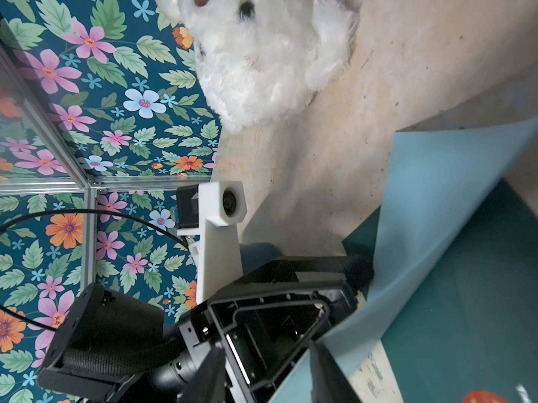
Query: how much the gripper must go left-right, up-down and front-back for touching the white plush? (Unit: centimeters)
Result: The three-part move needed to put the fingertips on the white plush is 0.6 cm right, 11.0 cm up and 14.6 cm forward.
